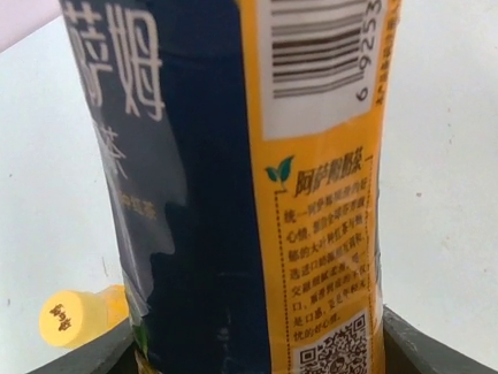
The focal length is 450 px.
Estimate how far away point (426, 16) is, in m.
0.45
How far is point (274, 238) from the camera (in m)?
0.07
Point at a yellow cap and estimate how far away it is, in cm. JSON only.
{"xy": [73, 320], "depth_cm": 22.8}
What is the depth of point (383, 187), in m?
0.42
